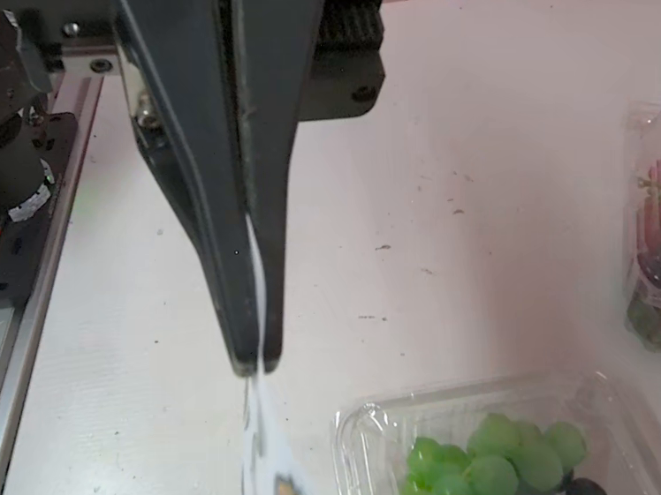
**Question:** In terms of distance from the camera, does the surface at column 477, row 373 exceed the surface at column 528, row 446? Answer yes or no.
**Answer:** yes

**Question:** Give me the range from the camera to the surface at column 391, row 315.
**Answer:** 38.6 cm

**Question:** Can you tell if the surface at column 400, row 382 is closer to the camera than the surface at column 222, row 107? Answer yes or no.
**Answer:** no

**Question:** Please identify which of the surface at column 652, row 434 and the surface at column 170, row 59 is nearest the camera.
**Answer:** the surface at column 170, row 59

